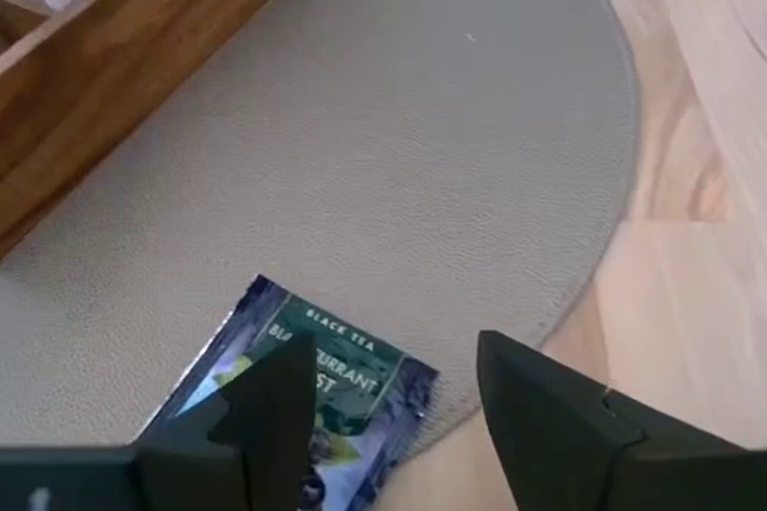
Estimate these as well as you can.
What left-right and up-down translation of the end effector aligns it with the dark blue tea packet near 373,381, leaving depth alone?
=> 0.5 cm to the left and 1.8 cm down.
How far forward of the tool tip is the dark blue tea packet near 373,381, along the tool axis?
=> Approx. 1.7 cm.
